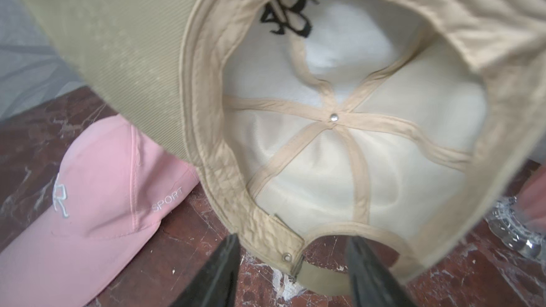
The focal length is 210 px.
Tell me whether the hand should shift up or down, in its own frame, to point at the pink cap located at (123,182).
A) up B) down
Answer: B)
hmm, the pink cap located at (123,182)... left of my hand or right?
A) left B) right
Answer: A)
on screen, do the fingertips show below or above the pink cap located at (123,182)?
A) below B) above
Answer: A)
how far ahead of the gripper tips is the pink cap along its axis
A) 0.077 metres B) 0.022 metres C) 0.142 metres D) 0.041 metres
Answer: C)
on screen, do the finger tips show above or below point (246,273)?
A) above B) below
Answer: A)
